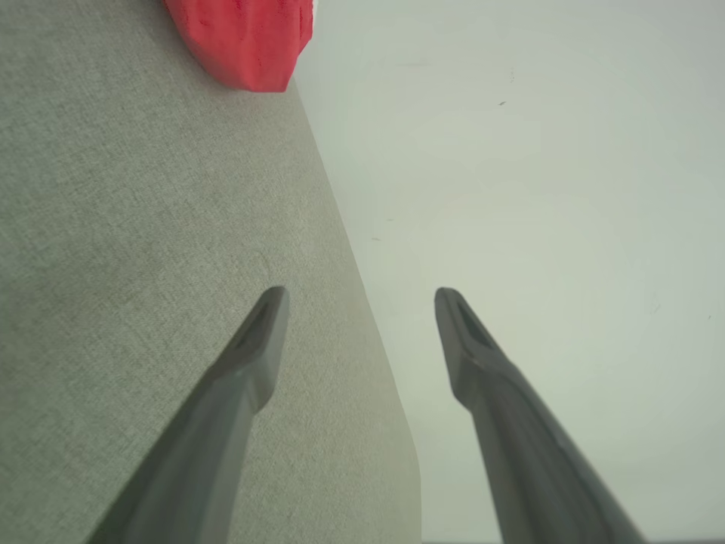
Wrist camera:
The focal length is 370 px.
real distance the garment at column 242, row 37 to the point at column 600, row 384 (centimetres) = 96.7
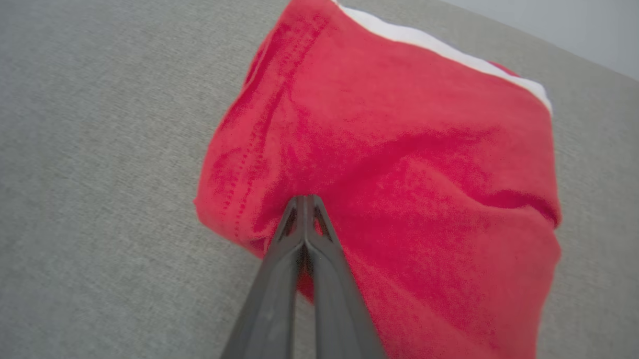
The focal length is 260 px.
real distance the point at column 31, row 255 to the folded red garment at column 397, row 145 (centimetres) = 19.2
